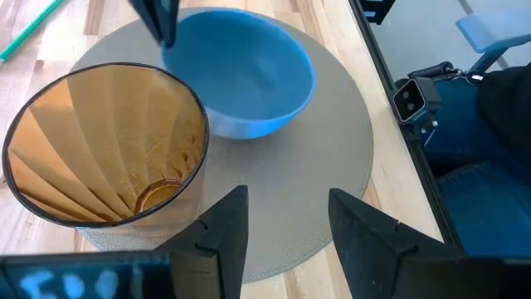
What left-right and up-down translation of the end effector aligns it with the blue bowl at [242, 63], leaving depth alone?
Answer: 0.042 m to the left and 0.045 m up
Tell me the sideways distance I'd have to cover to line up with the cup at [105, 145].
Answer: 0.119 m to the left
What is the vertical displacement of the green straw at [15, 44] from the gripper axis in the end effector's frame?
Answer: 0.068 m up
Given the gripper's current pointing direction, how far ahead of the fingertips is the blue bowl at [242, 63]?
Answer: 0.249 m
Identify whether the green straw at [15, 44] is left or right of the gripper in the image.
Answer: left
